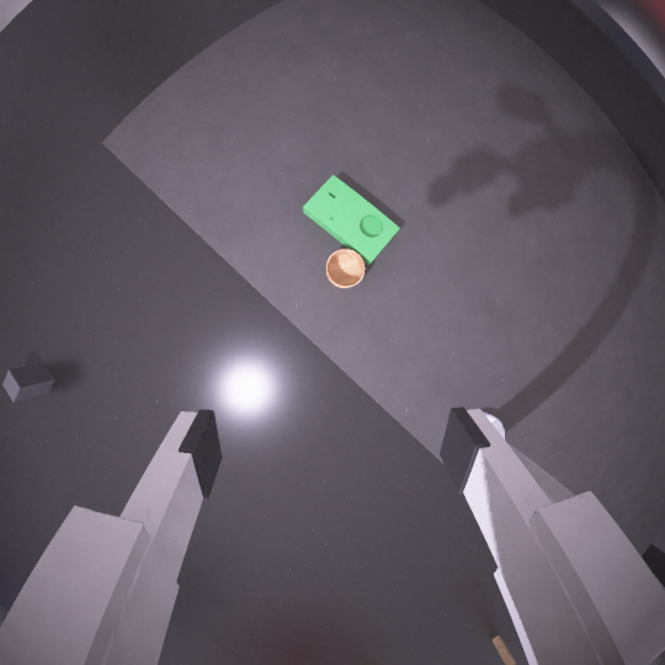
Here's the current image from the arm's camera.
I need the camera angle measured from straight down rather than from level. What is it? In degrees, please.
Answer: 4°
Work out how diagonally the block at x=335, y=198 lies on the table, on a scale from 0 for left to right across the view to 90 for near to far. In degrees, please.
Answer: 40°
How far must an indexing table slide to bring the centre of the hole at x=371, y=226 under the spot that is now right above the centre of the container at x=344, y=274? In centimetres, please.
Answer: 7.0 cm
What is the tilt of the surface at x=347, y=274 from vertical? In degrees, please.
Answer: 90°
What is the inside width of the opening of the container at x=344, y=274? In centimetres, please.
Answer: 4.8 cm
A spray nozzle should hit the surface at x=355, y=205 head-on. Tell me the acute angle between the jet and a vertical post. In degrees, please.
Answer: 0°
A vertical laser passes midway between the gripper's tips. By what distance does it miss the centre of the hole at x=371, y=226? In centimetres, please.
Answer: 18.9 cm
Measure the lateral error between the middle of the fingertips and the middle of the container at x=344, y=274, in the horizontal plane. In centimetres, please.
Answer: 12.0 cm
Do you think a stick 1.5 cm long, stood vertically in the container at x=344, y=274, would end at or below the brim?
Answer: yep
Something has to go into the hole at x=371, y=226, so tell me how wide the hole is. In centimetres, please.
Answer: 3.2 cm
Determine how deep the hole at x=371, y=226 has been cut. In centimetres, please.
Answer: 0.9 cm
